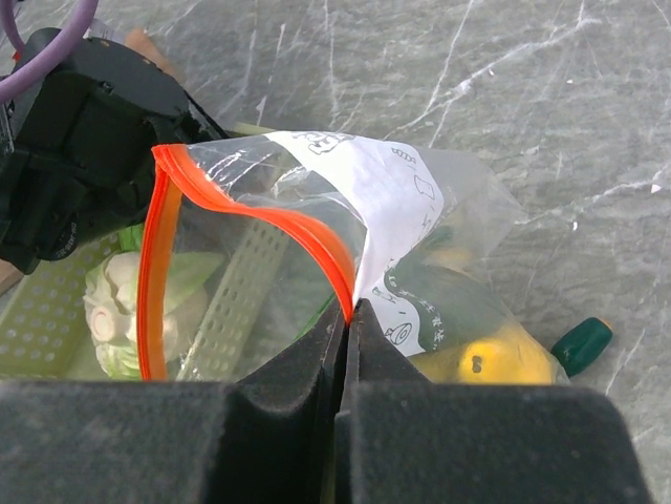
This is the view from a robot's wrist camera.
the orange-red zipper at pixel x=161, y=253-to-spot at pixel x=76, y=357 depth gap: 29.3 centimetres
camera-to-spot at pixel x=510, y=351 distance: 27.8 centimetres
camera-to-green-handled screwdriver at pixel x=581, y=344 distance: 32.9 centimetres
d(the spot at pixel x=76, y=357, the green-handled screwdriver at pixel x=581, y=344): 48.8 centimetres
